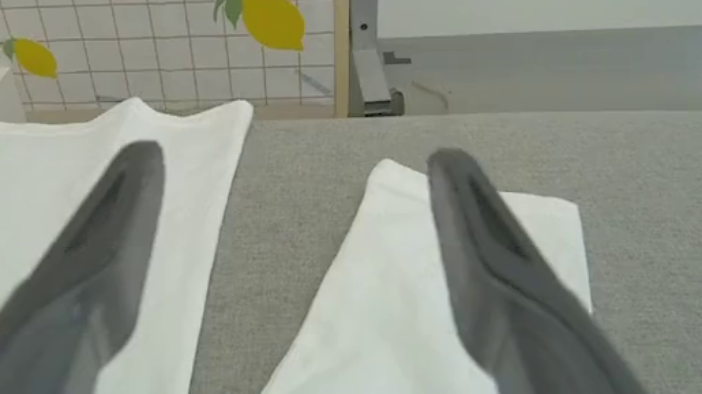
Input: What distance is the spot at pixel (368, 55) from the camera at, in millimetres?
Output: 1069 mm.
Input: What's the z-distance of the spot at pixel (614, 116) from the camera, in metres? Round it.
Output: 0.43 m.
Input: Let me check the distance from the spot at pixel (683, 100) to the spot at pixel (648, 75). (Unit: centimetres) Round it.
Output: 8 cm.
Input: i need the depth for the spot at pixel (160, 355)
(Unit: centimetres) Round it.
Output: 26 cm.
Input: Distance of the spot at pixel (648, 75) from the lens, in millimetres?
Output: 1159 mm.
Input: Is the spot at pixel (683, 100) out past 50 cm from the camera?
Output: Yep.
